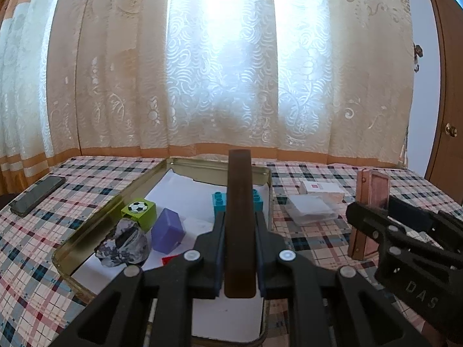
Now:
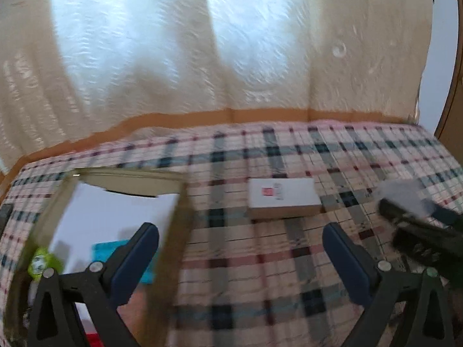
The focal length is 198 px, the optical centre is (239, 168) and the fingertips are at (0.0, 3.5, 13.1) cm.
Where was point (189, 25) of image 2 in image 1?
[266, 87]
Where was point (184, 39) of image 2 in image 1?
[261, 95]
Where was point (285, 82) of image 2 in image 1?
[315, 134]
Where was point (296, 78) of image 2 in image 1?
[322, 132]
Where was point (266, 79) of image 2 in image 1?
[304, 130]
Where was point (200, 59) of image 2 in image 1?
[268, 110]
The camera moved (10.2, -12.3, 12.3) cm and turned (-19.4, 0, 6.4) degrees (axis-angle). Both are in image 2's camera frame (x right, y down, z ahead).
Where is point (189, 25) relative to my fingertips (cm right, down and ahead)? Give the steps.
Match in image 1: (266, 87)
Lens distortion: too large to triangulate
Estimated depth ≈ 21.8 cm
Right of the camera ≈ -7.0 cm
Down from the camera ≈ -20.0 cm
From the fingertips = (right, down, depth) − fingertips = (-7.0, -20.0, 21.8) − (0.0, 3.5, 13.1) = (-7.0, -23.5, 8.7) cm
Is that point where the fingertips would close? no
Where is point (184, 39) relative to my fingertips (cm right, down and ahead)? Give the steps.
Match in image 1: (261, 95)
Lens distortion: too large to triangulate
Estimated depth ≈ 23.5 cm
Right of the camera ≈ -8.0 cm
Down from the camera ≈ -18.7 cm
From the fingertips = (right, down, depth) − fingertips = (-8.0, -18.7, 23.5) − (0.0, 3.5, 13.1) = (-8.0, -22.2, 10.4) cm
Is that point where the fingertips would close? no
